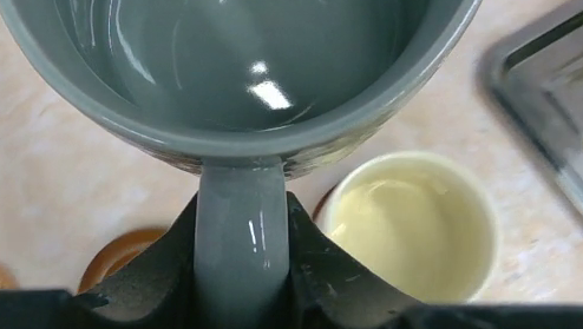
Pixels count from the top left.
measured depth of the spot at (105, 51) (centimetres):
15
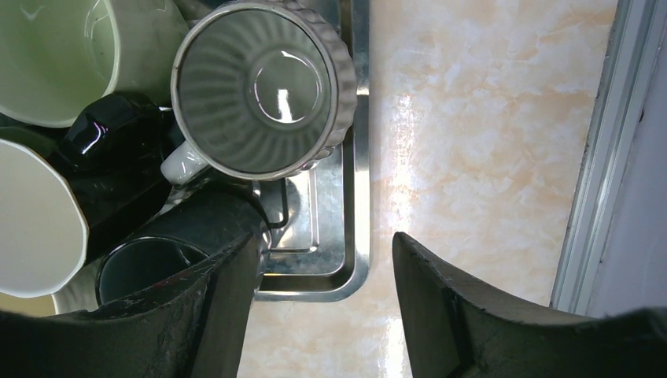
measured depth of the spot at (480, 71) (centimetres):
23
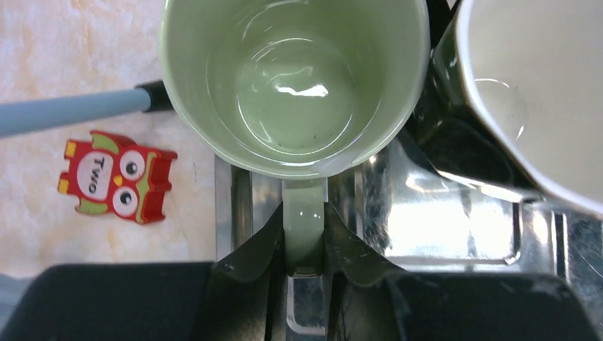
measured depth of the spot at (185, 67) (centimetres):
11
